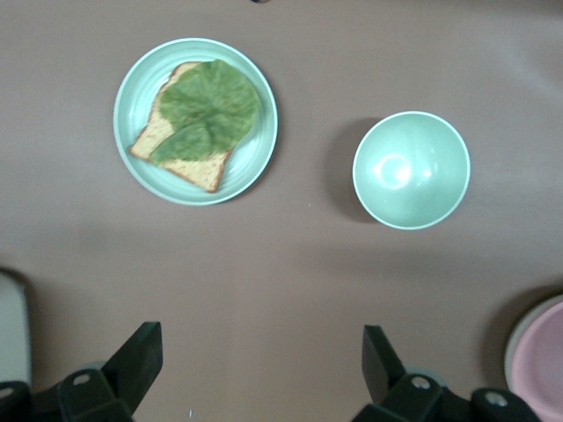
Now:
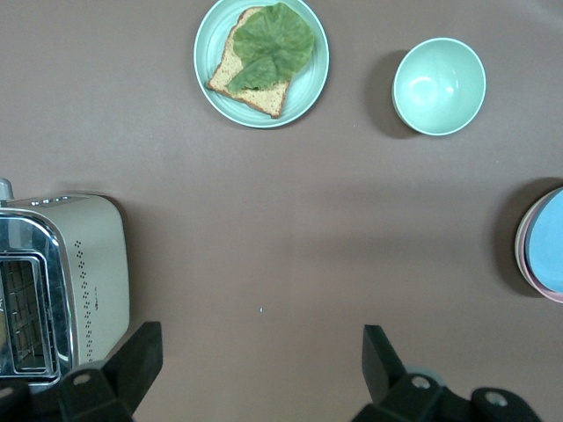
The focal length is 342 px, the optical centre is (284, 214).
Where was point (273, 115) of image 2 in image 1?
[207, 190]
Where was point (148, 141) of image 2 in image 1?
[63, 210]
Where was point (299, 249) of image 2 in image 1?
[237, 345]
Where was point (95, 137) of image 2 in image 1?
[1, 201]
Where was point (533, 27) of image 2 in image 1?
[533, 100]
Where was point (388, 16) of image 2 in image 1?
[355, 77]
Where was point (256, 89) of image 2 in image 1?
[186, 159]
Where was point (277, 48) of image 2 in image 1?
[214, 112]
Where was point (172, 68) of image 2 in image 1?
[94, 126]
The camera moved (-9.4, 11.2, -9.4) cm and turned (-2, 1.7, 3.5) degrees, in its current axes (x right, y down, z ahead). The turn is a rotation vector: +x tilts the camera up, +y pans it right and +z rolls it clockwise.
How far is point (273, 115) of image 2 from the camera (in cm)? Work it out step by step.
Same point in image 1: (207, 190)
Lens distortion: small
Corrected for the turn = (207, 190) rotated by (2, -1.7, -3.5) degrees = (194, 183)
Shift in x = 194 - 273 = -79 px
Pixels from centre = 194 - 284 = -90 px
Depth = (focal length × move right - pixels from centre × move ahead) / shift = (342 × (-9.4) - (-90) × (-9.4)) / (-79) = (-3214.8 - 846) / (-79) = -4060.8 / (-79) = 51.4 cm
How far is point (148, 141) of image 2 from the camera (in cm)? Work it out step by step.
Same point in image 1: (63, 210)
Lens distortion: small
Corrected for the turn = (63, 210) rotated by (2, -1.7, -3.5) degrees = (48, 212)
Shift in x = 48 - 148 = -100 px
Pixels from centre = 48 - 284 = -236 px
Depth = (focal length × move right - pixels from centre × move ahead) / shift = (342 × (-9.4) - (-236) × (-9.4)) / (-100) = (-3214.8 - 2218.4) / (-100) = -5433.2 / (-100) = 54.3 cm
